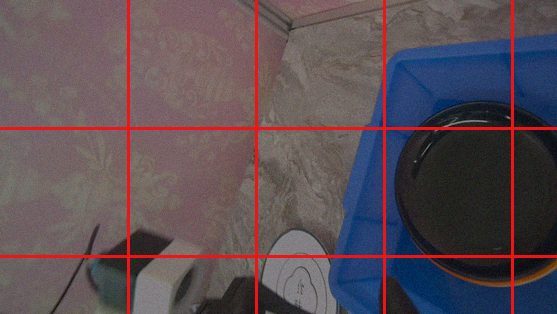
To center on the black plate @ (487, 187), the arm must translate right.
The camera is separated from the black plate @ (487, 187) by 0.246 metres.
